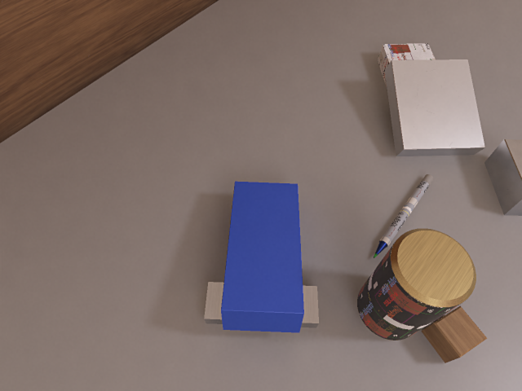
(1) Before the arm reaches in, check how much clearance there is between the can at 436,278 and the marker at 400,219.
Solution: Approx. 0.9 in.
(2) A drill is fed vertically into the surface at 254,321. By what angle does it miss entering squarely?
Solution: Approx. 80 deg.
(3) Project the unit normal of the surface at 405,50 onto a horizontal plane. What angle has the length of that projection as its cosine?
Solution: Approx. 90 deg.
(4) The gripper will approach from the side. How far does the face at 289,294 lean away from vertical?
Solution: Approx. 80 deg.
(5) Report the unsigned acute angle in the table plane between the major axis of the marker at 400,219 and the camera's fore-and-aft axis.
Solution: Approx. 37 deg.
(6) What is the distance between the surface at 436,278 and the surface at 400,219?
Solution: Approx. 6.4 in.
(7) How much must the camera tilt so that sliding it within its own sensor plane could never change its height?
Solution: Approx. 33 deg.
